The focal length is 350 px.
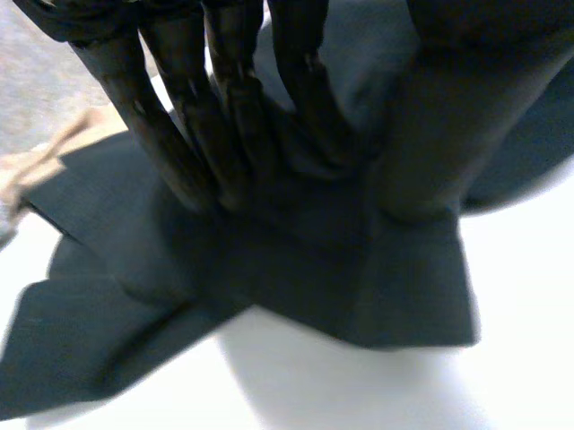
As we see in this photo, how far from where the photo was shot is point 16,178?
0.34 m

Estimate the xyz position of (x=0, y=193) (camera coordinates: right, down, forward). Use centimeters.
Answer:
(-26.7, -2.2, 32.4)

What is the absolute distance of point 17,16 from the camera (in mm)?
494

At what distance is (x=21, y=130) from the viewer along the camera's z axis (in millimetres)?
549

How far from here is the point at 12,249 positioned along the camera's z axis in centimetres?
29.2

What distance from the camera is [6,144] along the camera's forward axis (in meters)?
0.55

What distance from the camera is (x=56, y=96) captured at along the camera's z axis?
1.822 feet

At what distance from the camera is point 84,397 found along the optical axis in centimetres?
16.9

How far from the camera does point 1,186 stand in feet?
1.09

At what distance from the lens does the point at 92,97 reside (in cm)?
58.1
